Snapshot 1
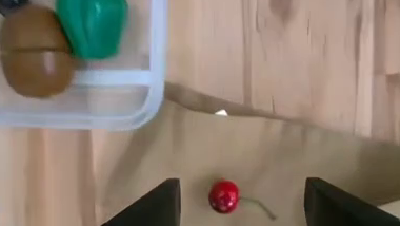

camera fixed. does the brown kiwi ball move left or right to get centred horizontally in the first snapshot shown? right
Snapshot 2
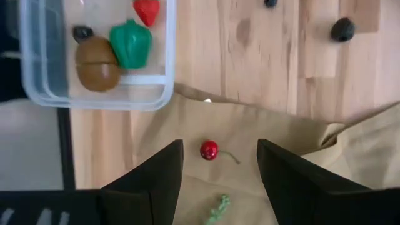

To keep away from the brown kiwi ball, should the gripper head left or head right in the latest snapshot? right
